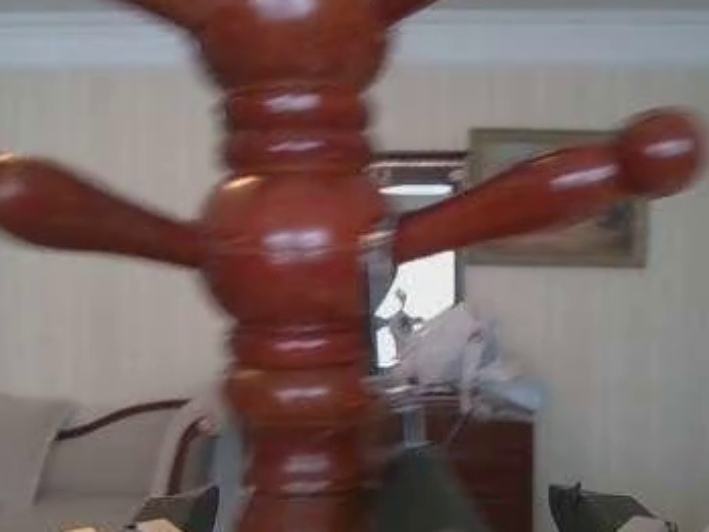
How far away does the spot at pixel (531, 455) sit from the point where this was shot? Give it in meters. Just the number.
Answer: 3.107
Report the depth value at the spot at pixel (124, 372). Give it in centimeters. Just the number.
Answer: 356.3
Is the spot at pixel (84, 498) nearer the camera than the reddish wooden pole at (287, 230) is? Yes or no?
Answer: no
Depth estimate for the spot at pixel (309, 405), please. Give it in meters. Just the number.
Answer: 0.310
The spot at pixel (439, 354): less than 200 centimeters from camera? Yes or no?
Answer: no
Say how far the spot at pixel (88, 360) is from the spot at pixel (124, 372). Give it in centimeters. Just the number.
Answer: 17.3
